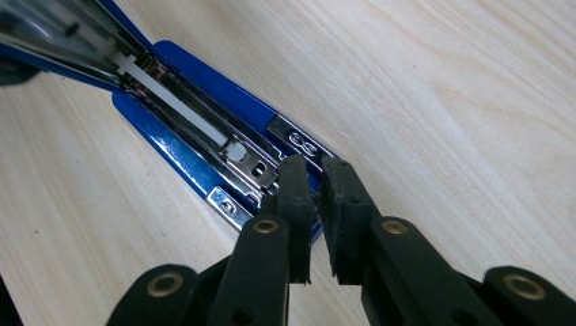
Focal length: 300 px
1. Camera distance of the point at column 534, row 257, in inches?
5 in
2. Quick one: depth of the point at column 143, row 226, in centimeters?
15 cm
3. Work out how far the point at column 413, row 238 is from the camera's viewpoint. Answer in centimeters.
6 cm
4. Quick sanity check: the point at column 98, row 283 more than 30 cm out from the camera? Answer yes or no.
No
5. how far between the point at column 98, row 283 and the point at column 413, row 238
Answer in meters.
0.16 m
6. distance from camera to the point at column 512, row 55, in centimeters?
15 cm
